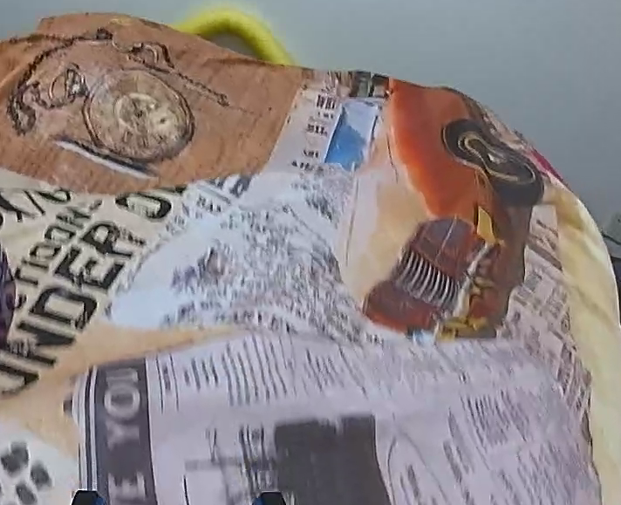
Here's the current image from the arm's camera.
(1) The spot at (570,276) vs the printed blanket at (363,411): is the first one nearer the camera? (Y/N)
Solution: N.
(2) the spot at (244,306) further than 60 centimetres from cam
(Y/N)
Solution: N.
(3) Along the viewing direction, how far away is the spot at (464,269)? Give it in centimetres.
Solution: Roughly 50.3 centimetres.
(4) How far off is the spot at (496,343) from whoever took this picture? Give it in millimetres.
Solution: Roughly 372 millimetres.
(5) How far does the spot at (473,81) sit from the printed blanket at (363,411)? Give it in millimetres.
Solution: Roughly 1282 millimetres.
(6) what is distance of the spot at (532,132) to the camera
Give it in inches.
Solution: Roughly 54.8 inches.
